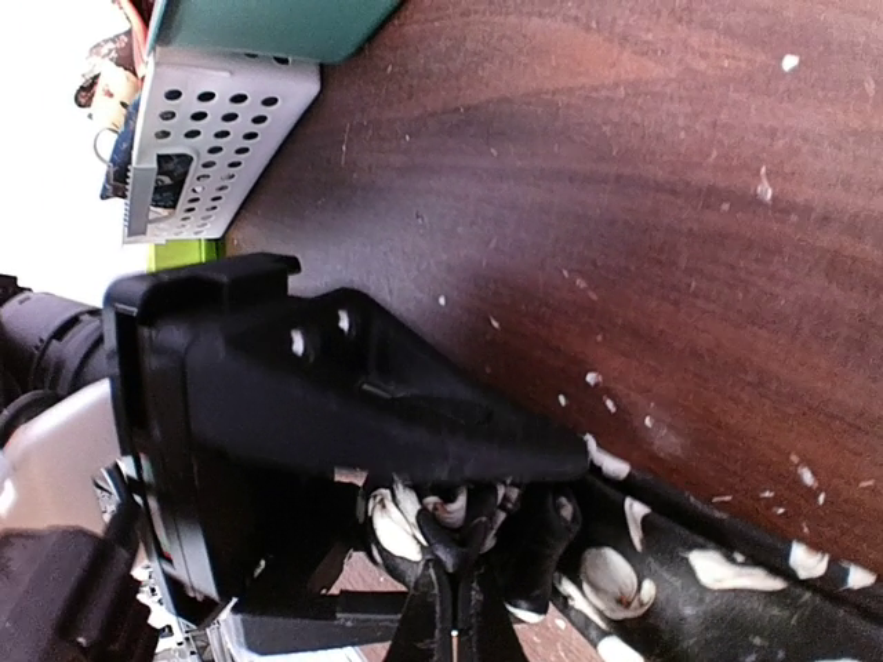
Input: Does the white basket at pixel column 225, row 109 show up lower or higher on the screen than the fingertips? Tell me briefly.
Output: The white basket at pixel column 225, row 109 is higher in the photo.
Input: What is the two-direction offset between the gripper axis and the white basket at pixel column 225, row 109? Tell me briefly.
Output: About 105 millimetres to the left and 106 millimetres up.
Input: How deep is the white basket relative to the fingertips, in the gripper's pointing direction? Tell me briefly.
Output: The white basket: 145 millimetres.
